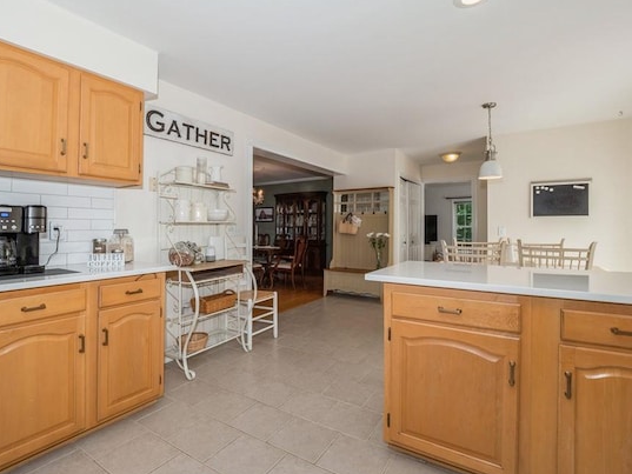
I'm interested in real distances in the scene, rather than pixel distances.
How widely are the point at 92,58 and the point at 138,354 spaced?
191 cm

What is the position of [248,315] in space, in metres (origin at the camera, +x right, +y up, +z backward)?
(-0.68, -0.79, -3.24)

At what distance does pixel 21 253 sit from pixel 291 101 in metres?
2.65

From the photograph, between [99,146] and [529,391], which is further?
[99,146]

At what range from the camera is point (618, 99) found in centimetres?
361

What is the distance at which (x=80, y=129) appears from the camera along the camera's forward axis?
6.33 feet

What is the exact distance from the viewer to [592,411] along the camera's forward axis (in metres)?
1.34

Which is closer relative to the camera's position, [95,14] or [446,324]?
[446,324]

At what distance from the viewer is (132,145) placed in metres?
2.22

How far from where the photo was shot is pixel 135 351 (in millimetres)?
1959

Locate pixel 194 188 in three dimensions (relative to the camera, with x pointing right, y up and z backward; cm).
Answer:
(-121, 48, -314)

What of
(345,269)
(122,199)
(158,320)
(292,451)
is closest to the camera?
(292,451)

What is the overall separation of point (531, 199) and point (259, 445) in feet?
15.4

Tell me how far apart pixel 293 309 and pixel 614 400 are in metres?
3.81

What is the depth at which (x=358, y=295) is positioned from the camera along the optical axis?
19.1ft

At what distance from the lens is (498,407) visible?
1.49 m

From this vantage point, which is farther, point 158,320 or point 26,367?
point 158,320

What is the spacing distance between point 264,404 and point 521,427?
1480 millimetres

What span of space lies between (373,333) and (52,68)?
3.62m

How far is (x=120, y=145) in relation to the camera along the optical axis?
7.05 feet

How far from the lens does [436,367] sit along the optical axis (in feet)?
5.26

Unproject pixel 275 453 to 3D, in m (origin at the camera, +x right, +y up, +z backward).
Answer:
(-0.22, -1.15, -1.73)

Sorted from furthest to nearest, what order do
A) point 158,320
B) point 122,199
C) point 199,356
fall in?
point 199,356 → point 122,199 → point 158,320
